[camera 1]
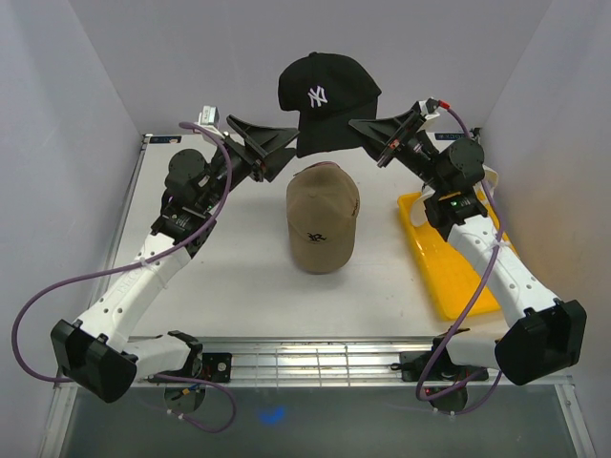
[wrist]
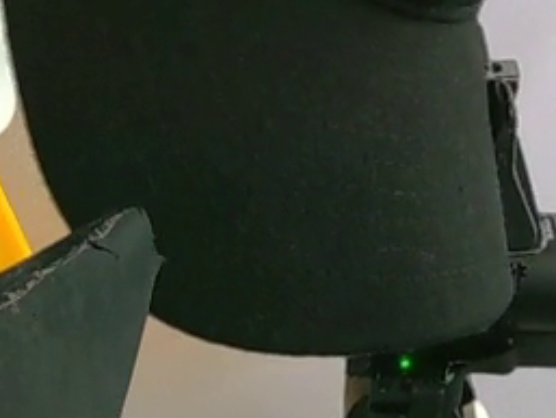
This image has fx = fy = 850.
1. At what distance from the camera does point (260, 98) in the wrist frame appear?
15 centimeters.
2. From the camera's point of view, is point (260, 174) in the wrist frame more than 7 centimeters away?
Yes.
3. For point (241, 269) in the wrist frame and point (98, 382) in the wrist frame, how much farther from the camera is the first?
2 centimeters.
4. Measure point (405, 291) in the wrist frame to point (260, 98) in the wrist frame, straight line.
5 centimeters.
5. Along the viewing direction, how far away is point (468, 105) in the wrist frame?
19 centimeters.
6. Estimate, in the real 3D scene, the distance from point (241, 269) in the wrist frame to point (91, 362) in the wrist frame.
3 centimeters.
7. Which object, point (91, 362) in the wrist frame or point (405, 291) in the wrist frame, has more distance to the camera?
Point (405, 291) in the wrist frame.
